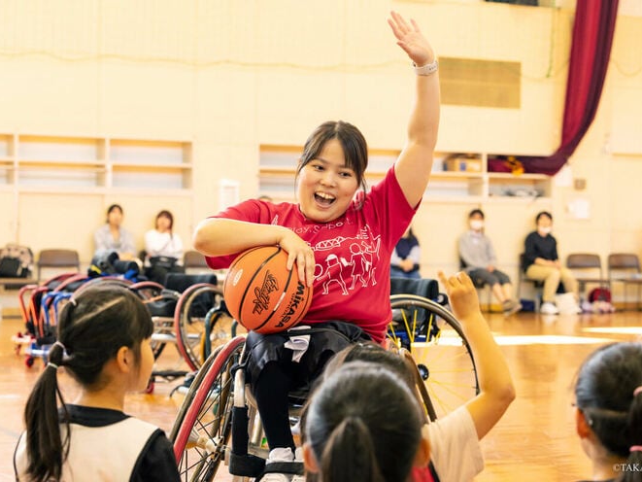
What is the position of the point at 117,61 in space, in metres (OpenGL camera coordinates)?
(-2.21, 1.95, -10.09)

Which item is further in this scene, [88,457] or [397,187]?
[397,187]

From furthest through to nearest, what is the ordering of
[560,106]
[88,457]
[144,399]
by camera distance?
[560,106] > [144,399] > [88,457]

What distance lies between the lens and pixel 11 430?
399cm

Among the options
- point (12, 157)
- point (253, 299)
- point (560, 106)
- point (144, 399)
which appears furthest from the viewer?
point (560, 106)

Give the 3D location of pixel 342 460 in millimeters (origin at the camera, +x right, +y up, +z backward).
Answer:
(25, -255, -1080)

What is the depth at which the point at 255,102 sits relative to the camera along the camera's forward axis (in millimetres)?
10551

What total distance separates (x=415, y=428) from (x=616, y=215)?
11521mm

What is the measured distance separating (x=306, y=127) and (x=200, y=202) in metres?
1.50

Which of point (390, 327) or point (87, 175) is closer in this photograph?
point (390, 327)

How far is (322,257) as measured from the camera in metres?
2.36

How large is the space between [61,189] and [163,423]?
6.41 metres

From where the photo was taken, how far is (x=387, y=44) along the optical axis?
11.0 meters

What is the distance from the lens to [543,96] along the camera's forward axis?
11.6 meters

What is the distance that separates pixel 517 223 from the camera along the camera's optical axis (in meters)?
11.5

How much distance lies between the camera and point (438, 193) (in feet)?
38.0

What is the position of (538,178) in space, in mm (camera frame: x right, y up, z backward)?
(2748, 791, -11711)

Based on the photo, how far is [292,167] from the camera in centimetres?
1078

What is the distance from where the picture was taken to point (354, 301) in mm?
2332

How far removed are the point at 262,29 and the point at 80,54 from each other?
6.68 ft

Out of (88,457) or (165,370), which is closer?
(88,457)

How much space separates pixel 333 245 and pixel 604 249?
10.2m

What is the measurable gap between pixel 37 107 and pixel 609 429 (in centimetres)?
940
